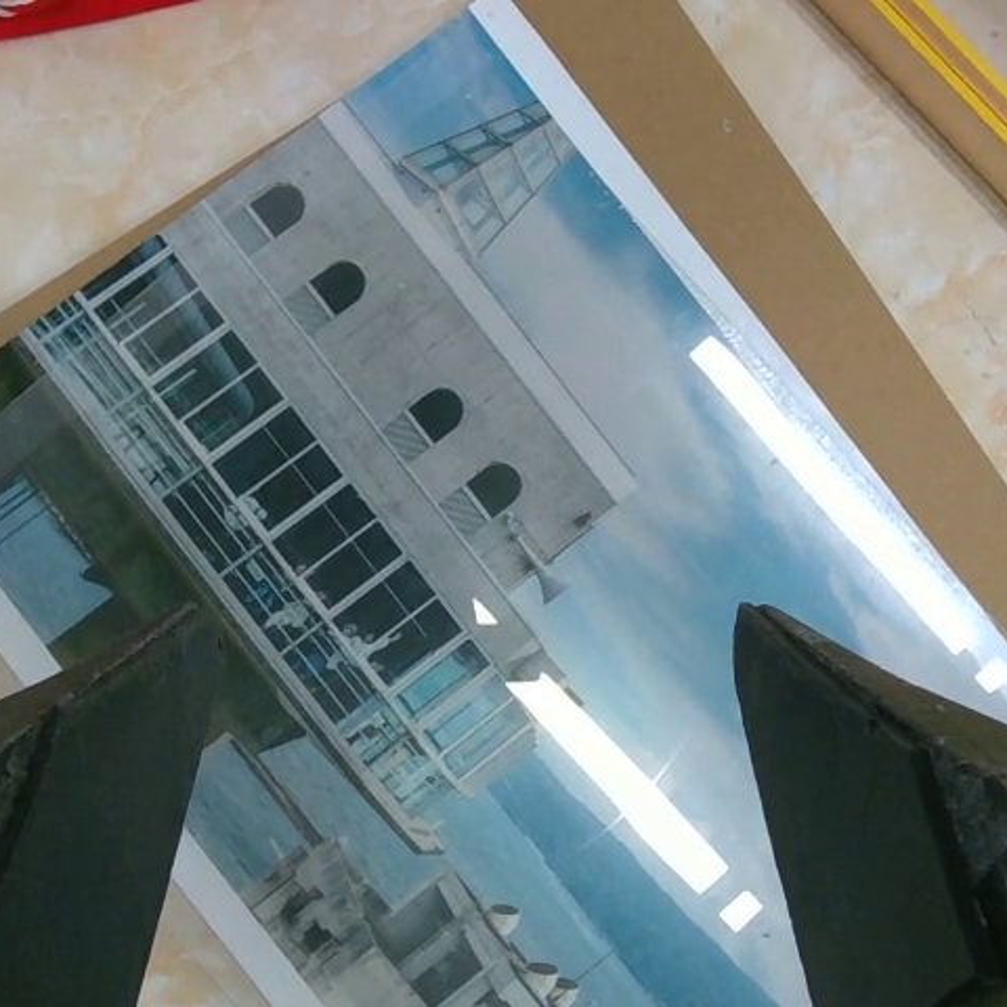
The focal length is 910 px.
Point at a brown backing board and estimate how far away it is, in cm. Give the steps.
Pixel: (626, 43)
Edge pixels: (835, 416), (915, 355)
Size in pixels = √((915 − 835)² + (416 − 355)²) = 101 px
Real size ≈ 4.1 cm
Depth = focal length × real size / size in pixels = 910 × 4.1 / 101 = 36.9 cm
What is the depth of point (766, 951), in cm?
33.6
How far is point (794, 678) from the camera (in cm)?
11.9
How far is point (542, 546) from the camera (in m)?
0.34
